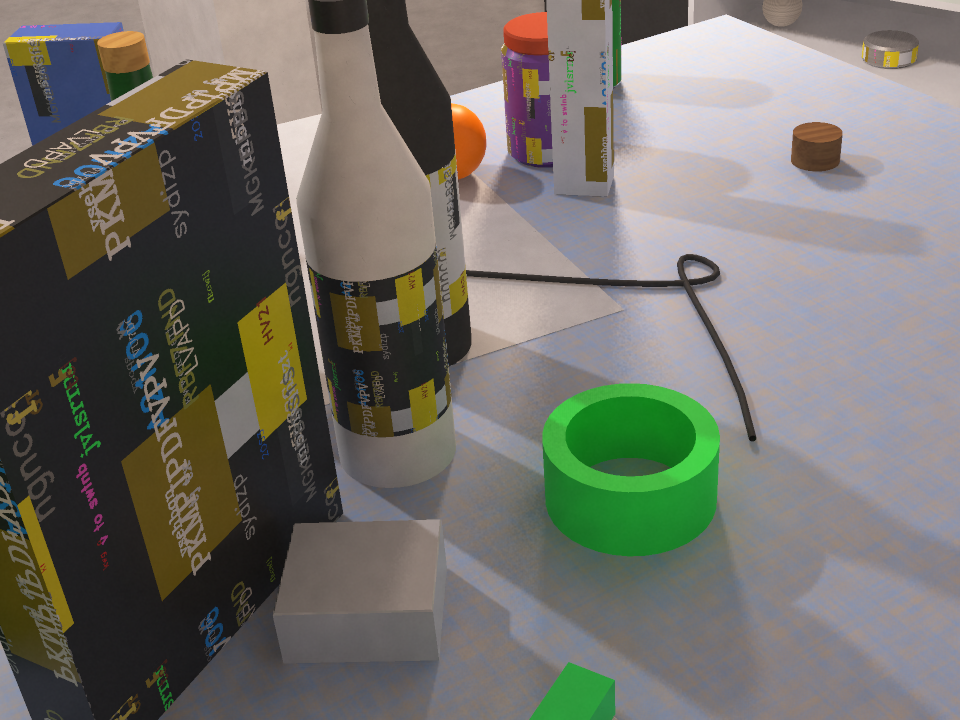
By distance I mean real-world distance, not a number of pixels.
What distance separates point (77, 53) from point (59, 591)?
589 millimetres

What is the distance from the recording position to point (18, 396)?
519mm

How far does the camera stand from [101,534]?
583 millimetres

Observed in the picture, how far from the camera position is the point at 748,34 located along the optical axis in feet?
4.544

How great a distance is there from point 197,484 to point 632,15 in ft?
8.236

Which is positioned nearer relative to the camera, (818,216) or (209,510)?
(209,510)

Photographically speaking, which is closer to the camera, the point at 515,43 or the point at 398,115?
the point at 398,115

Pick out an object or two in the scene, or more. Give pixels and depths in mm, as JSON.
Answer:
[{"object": "cylinder", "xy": [816, 146], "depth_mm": 1095}, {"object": "box", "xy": [362, 592], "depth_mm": 667}]

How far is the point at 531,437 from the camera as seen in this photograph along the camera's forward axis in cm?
82.7

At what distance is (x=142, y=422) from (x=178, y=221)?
0.311ft

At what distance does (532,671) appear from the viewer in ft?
2.178

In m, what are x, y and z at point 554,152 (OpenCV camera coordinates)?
(0.063, -0.176, 1.082)

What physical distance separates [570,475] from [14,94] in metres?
3.062

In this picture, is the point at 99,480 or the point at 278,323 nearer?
the point at 99,480

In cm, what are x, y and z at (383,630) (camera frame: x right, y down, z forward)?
(-5.0, 14.1, 66.2)

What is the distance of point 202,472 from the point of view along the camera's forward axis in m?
0.641

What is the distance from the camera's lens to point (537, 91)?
1.104m

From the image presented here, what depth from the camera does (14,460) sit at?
0.525 meters
